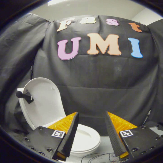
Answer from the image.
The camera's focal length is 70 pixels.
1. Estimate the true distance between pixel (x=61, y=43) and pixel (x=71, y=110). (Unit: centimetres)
About 87.3 centimetres, straight-line.
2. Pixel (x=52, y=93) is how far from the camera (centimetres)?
Its depth is about 56.2 centimetres.
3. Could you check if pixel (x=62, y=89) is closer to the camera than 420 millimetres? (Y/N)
N
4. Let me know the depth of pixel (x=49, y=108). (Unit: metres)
About 0.502 metres from the camera.
